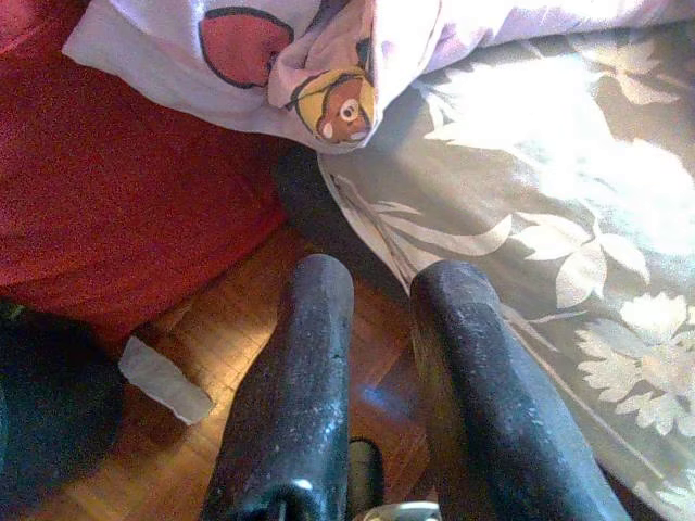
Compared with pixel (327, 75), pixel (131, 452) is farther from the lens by 36.8 cm.
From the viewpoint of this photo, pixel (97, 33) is 26.0 cm away.
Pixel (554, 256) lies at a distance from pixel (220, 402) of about 52.7 cm.
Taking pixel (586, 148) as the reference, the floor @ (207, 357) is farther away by 37.3 cm.
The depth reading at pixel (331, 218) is 48.0 cm.
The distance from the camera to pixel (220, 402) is 64.7 cm.
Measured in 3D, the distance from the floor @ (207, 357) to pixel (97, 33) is 48.4 cm.
